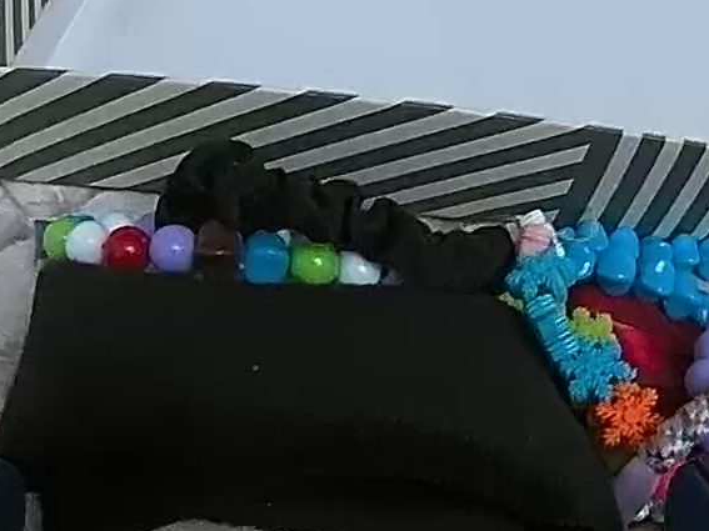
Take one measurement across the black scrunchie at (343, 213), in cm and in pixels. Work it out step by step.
Physical size ~ 6.7 cm
Opposite edges: (171, 176), (513, 257)
Size in pixels = sqrt((513 - 171)**2 + (257 - 176)**2) = 351 px
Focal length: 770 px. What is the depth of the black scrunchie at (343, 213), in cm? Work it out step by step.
Depth = focal length * physical size / size in pixels = 770 * 6.7 / 351 = 14.7 cm
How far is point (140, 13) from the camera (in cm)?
23.2
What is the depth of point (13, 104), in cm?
16.2
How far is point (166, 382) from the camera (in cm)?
12.1
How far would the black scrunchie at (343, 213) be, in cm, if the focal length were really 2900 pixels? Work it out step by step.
Depth = focal length * physical size / size in pixels = 2900 * 6.7 / 351 = 55.4 cm
